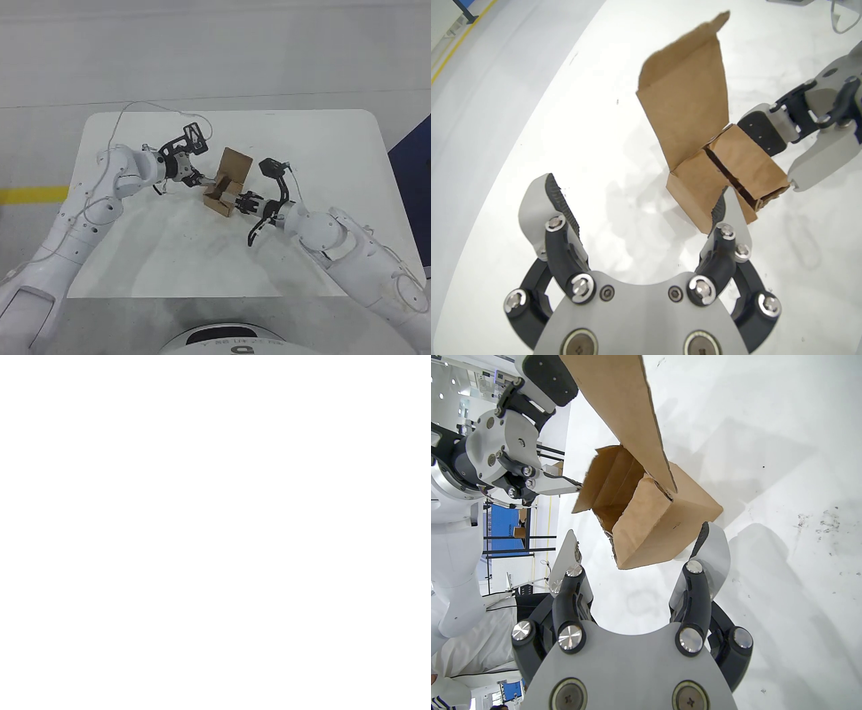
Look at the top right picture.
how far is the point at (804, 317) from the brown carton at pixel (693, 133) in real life 26.6cm or so.
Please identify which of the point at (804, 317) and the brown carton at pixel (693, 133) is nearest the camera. Going with the brown carton at pixel (693, 133).
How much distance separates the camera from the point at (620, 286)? Maybe 6.1cm.
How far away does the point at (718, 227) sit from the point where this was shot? Around 8.3cm.
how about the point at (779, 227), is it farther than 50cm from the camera nope
